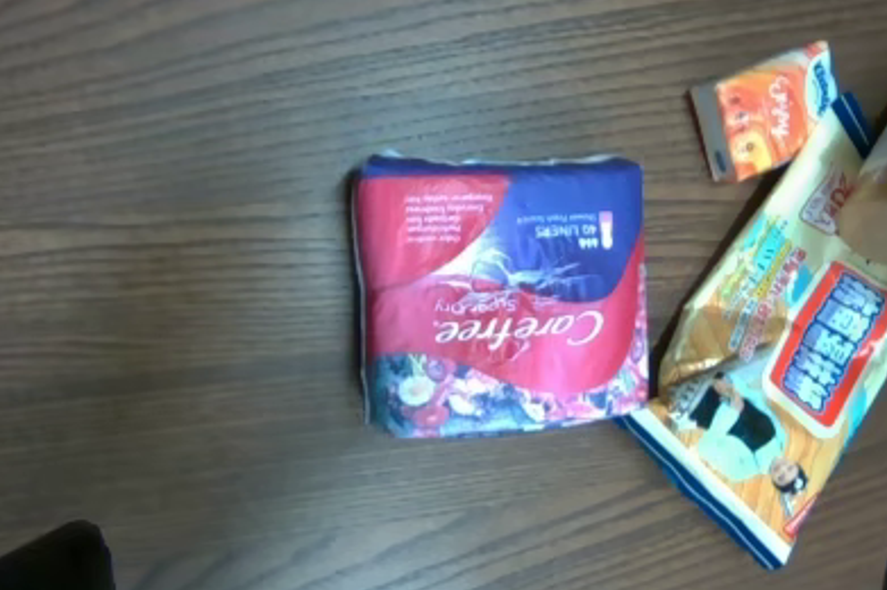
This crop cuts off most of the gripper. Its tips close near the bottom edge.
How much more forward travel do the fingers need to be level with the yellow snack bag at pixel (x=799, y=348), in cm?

27.0 cm

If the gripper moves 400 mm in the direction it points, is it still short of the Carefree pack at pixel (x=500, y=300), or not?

no

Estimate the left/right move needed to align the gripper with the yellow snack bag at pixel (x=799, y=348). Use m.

0.168 m to the right

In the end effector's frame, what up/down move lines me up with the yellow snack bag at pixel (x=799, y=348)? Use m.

0.121 m down

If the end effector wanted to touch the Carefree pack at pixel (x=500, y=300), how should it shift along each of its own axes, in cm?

0.8 cm to the right, 6.7 cm down, 21.6 cm forward

